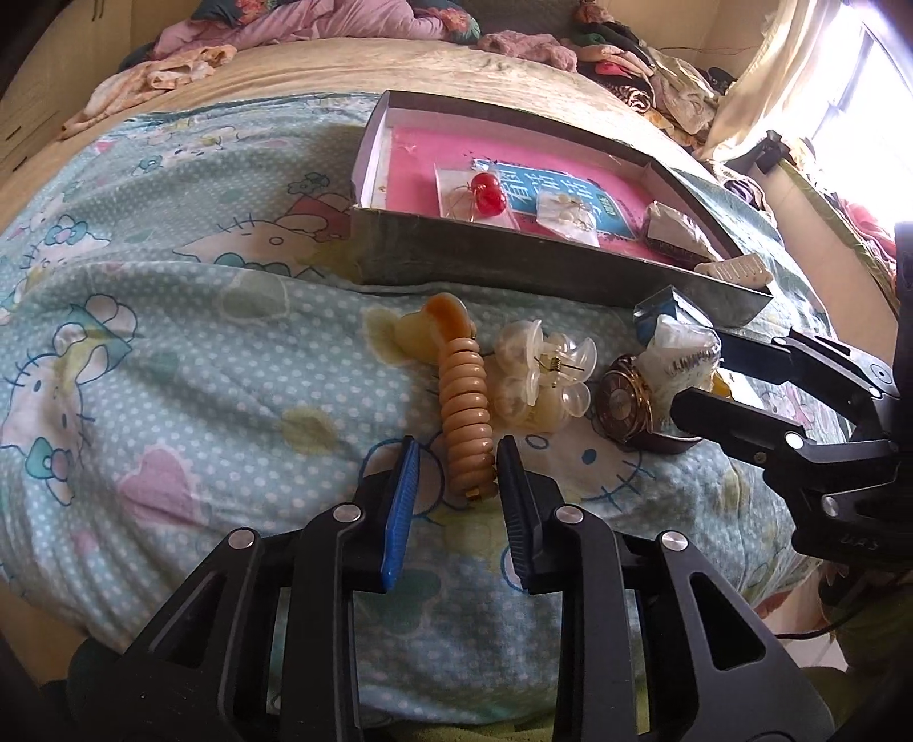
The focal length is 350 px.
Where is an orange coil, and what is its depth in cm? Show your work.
Location: (461, 367)
Edge pixels: (457, 338), (475, 499)
Size in pixels = √((475 − 457)² + (499 − 338)²) = 162 px
Physical size ≈ 5.8 cm
Depth = focal length × physical size ÷ size in pixels = 350 × 5.8 ÷ 162 = 12.5 cm
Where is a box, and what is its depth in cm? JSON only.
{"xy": [404, 243], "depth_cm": 13.5}
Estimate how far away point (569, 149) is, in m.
0.30
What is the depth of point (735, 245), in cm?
22.5
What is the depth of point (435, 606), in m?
0.10
